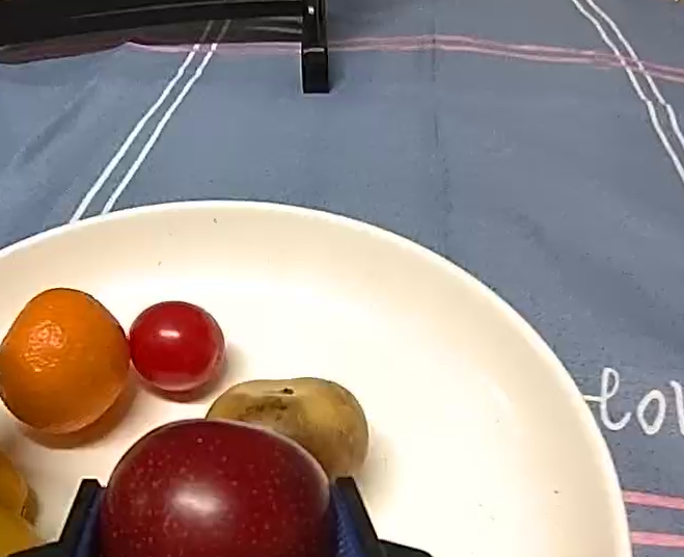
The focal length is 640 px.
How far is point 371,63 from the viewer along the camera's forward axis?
41.5 centimetres

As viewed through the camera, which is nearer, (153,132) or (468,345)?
(468,345)

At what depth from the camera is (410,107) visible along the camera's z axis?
14.46 inches

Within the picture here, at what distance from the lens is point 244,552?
8.7 centimetres

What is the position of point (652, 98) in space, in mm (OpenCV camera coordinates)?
(204, -117, 368)

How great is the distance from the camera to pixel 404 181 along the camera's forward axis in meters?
0.312

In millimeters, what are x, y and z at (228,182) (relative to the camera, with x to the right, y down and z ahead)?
(-56, -49, 317)

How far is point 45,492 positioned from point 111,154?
213 mm

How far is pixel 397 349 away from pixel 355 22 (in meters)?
0.339

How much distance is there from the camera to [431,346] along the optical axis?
20.9cm

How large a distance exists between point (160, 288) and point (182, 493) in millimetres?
154

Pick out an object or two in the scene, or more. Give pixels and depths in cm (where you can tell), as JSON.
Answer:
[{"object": "brown fruit", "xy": [293, 421]}, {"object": "white plate", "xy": [490, 322], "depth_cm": 19.9}, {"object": "cherry tomato", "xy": [175, 345], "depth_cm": 19.4}]

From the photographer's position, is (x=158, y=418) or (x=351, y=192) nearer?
(x=158, y=418)

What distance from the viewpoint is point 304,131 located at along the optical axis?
0.357m

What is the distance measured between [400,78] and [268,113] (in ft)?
0.291

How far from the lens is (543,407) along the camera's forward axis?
17.9 cm

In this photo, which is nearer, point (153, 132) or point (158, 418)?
point (158, 418)

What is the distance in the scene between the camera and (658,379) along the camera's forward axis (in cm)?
21.6
